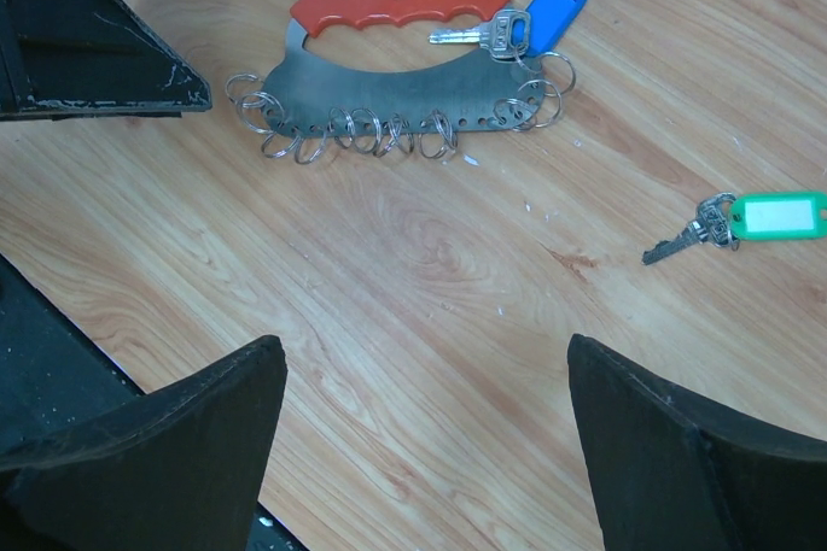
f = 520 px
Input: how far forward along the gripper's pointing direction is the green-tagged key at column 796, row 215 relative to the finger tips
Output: 0.096 meters.
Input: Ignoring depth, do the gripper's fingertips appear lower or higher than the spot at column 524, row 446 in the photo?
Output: Higher.
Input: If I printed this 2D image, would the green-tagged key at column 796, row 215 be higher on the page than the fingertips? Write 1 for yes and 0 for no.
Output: 1.
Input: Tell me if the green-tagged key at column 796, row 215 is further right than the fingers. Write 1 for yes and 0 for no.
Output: 1
